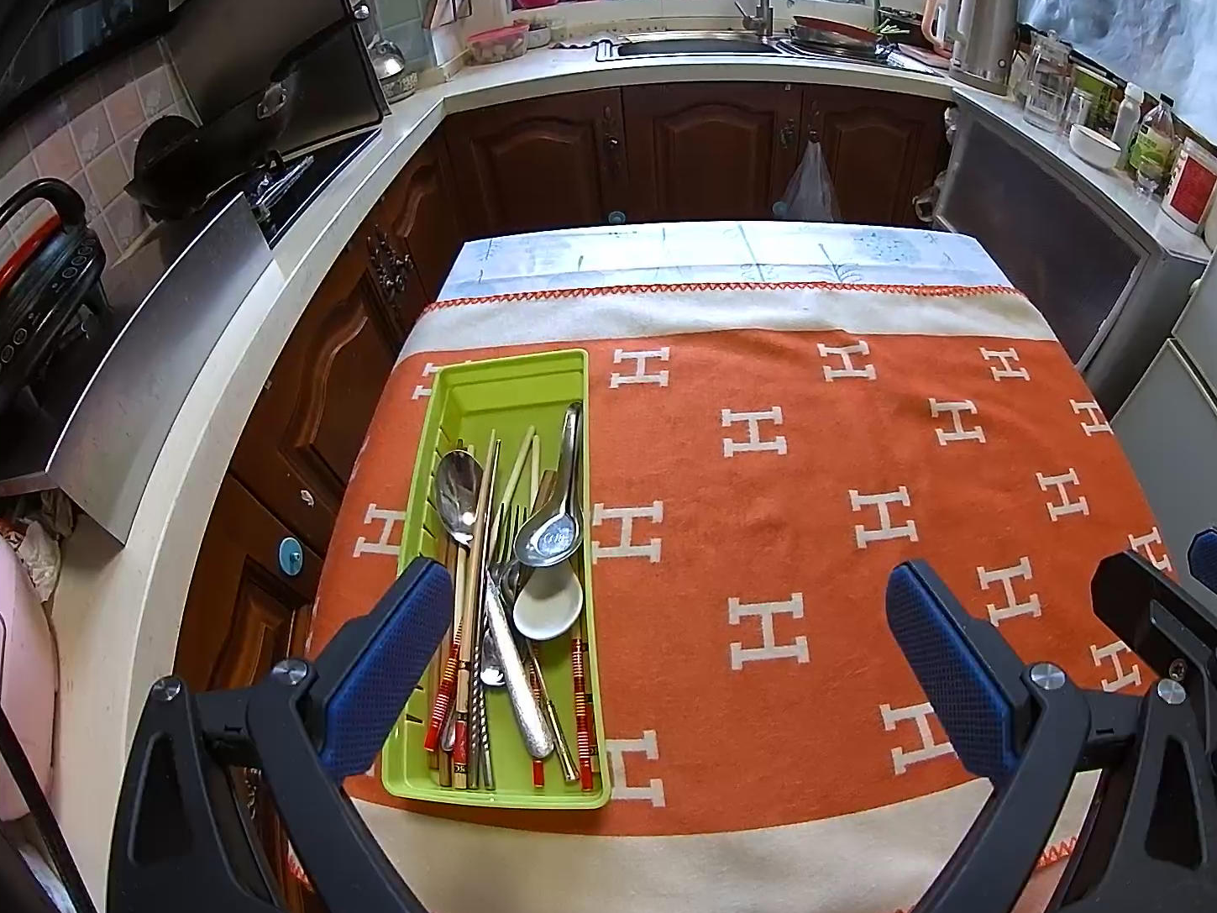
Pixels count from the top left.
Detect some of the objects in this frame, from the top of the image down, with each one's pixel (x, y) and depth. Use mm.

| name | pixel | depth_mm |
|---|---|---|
| clear plastic bag | [810, 196] | 1019 |
| green plastic tray | [506, 396] | 397 |
| metal spoon | [458, 474] | 329 |
| metal spoon | [553, 533] | 301 |
| wooden chopstick | [477, 558] | 298 |
| white bowl | [551, 601] | 285 |
| metal fork | [491, 674] | 261 |
| wooden chopstick | [444, 695] | 250 |

